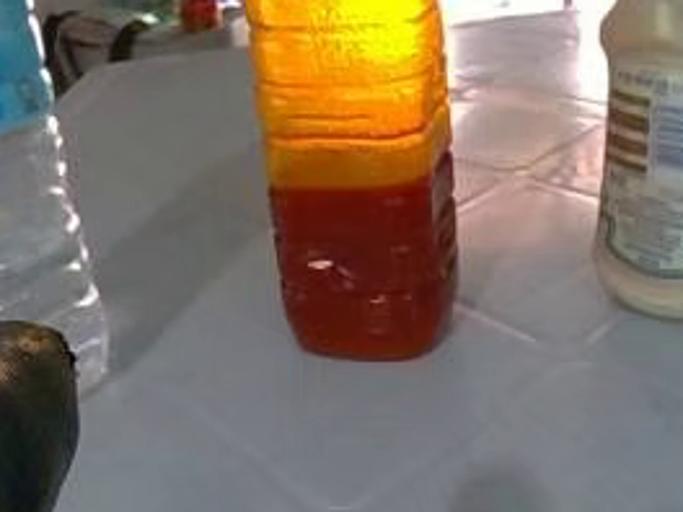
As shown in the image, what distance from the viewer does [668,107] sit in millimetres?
319

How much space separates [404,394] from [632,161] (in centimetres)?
10.4

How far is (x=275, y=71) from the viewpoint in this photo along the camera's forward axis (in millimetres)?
321

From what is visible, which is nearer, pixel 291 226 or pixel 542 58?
pixel 291 226

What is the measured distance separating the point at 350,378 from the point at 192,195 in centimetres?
21.0

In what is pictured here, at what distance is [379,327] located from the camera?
34.8cm

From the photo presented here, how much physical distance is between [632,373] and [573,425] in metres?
0.033

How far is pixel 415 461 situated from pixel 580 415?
0.177 feet

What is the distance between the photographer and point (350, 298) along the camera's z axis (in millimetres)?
343

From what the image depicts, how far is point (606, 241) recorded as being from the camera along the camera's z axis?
0.357 metres

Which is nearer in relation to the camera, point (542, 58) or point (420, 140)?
point (420, 140)

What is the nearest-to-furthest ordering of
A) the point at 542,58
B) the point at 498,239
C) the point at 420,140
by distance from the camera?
the point at 420,140
the point at 498,239
the point at 542,58

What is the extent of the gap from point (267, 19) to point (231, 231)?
187 millimetres

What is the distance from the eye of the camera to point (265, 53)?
1.052ft

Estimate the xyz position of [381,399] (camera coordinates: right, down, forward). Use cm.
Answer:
(1.3, 4.7, 34.5)

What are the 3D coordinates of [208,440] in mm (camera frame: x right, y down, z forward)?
(-43, 59, 336)

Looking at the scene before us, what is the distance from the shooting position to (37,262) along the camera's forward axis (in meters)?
0.339

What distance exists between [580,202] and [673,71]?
0.154 m

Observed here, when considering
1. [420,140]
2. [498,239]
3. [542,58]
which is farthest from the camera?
[542,58]

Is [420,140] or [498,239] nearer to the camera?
[420,140]

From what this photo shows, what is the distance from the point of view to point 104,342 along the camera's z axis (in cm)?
37.9

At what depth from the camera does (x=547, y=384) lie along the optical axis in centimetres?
33.9

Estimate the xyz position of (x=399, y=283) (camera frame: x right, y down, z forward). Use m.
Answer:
(0.019, 0.009, 0.343)
